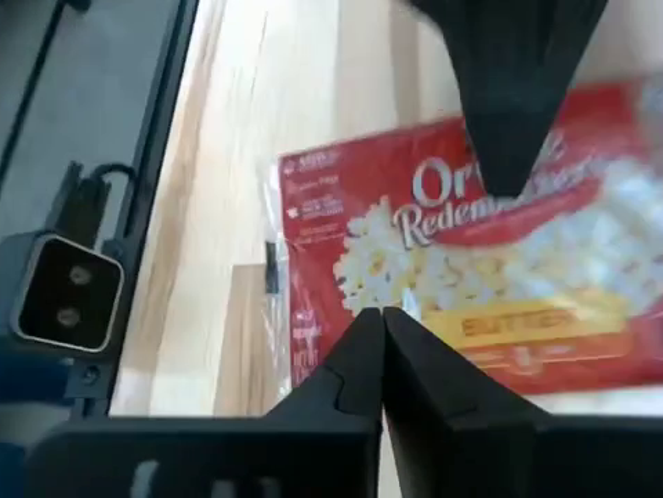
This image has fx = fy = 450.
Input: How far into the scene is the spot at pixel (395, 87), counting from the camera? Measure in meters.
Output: 0.224 meters
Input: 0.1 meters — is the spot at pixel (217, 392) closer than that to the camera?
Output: no
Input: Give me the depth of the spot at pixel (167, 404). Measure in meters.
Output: 0.205 meters
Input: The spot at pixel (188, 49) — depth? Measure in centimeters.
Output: 31.0 centimeters
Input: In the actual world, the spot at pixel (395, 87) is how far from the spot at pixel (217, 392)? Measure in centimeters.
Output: 16.8 centimeters
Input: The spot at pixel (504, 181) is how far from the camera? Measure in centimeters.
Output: 14.6 centimeters
